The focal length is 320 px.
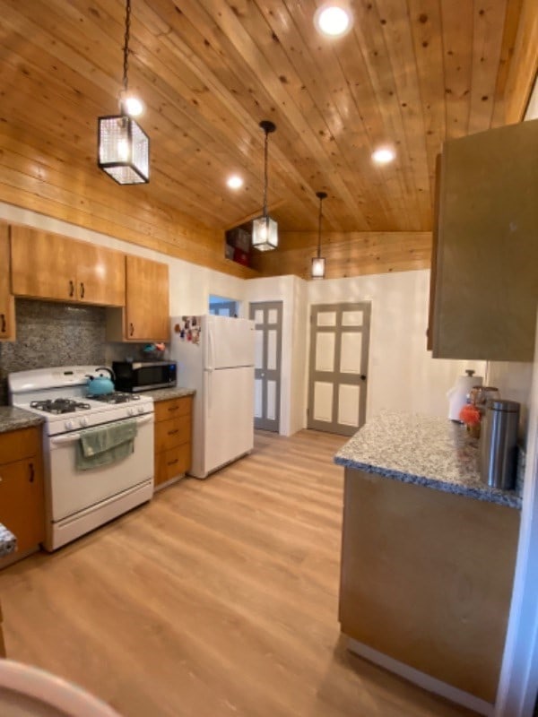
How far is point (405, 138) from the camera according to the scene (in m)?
2.33

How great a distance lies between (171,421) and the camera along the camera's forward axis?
3025mm

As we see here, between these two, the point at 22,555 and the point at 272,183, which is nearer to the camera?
the point at 22,555

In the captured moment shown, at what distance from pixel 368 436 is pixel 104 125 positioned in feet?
6.22

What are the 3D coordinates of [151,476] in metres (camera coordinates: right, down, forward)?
(-1.02, 1.02, 2.73)

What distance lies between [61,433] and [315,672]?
6.29 ft

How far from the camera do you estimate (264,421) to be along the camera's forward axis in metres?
4.90

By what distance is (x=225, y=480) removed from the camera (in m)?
3.20

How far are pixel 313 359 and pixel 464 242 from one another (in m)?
3.83

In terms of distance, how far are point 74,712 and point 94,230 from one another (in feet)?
10.6

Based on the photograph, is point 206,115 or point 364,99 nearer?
point 364,99

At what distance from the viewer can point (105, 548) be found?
2.15m

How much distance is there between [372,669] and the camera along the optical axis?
4.66 ft

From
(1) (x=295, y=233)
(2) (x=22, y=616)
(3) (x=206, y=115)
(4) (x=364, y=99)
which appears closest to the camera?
(2) (x=22, y=616)

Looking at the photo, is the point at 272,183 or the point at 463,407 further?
the point at 272,183

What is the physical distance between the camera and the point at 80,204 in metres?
2.76

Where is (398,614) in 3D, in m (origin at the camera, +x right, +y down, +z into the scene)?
(0.54, 1.08, 1.33)

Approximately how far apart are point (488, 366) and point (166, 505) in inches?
113

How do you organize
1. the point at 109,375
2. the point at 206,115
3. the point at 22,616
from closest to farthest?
the point at 22,616, the point at 206,115, the point at 109,375

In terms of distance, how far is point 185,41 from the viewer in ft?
5.89

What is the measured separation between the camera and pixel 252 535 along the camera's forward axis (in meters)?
2.33

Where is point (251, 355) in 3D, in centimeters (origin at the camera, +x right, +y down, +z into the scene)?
(-21, -4, 373)

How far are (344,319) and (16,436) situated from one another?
3930 mm
